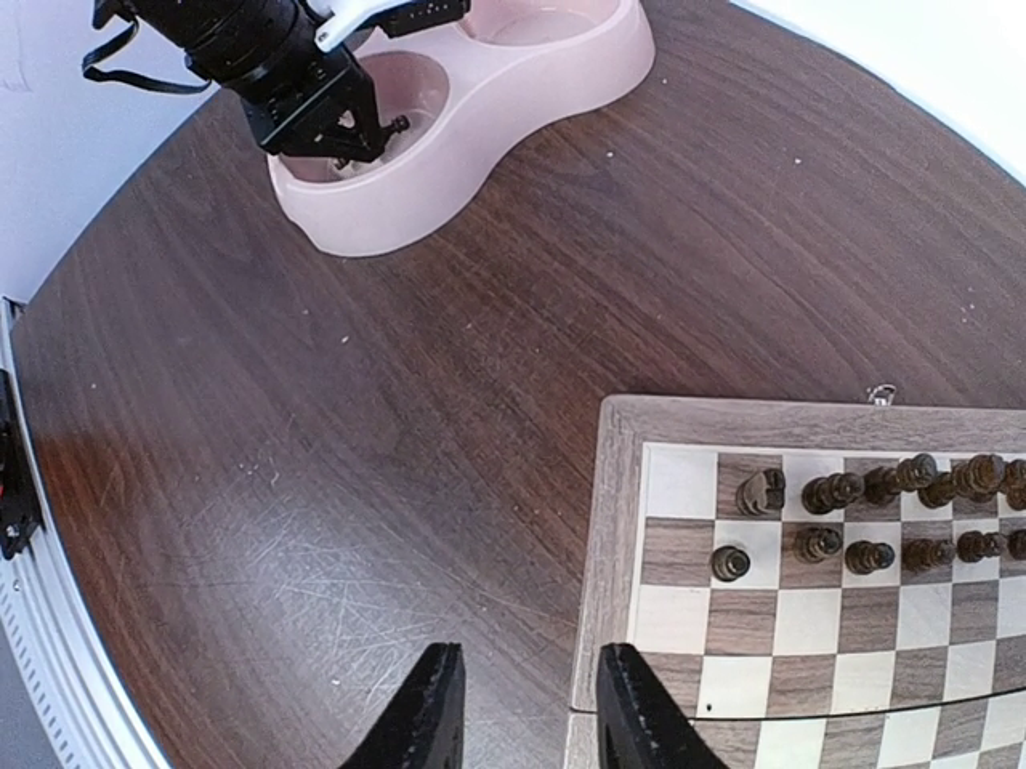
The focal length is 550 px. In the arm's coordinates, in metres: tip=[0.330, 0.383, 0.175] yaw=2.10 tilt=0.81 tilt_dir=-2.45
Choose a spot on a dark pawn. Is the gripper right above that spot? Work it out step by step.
Dark pawn: at (760, 495)
Going straight down, the gripper lands at: (586, 624)
Gap right in the picture ≈ 0.072 m
Gap up in the picture ≈ 0.046 m
Picture right, in the arm's axes = (cos(yaw), sin(yaw)) = (cos(2.10), sin(2.10)) = (-0.505, 0.863)
Picture up, in the arm's axes = (-sin(yaw), cos(yaw)) = (-0.863, -0.505)
Move = gap right · picture right + gap up · picture up = 0.072 · (-0.505, 0.863) + 0.046 · (-0.863, -0.505) = (-0.076, 0.039) m
Target = tip + move = (0.330, 0.383) + (-0.076, 0.039) = (0.254, 0.422) m
Distance to move = √((-0.076)² + 0.039²) = 0.085 m
Lined up (within 0.02 m)? 0.085 ≥ 0.02, so no
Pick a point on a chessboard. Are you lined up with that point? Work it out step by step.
Chessboard: at (792, 648)
Going straight down, the gripper lands at: (586, 624)
Gap right in the picture ≈ 0.090 m
Gap up in the picture ≈ -0.019 m
Picture right, in the arm's axes = (cos(yaw), sin(yaw)) = (cos(2.10), sin(2.10)) = (-0.505, 0.863)
Picture up, in the arm's axes = (-sin(yaw), cos(yaw)) = (-0.863, -0.505)
Move = gap right · picture right + gap up · picture up = 0.090 · (-0.505, 0.863) + (-0.019) · (-0.863, -0.505) = (-0.029, 0.087) m
Target = tip + move = (0.330, 0.383) + (-0.029, 0.087) = (0.301, 0.470) m
Distance to move = √((-0.029)² + 0.087²) = 0.092 m
Lined up (within 0.02 m)? 0.092 ≥ 0.02, so no
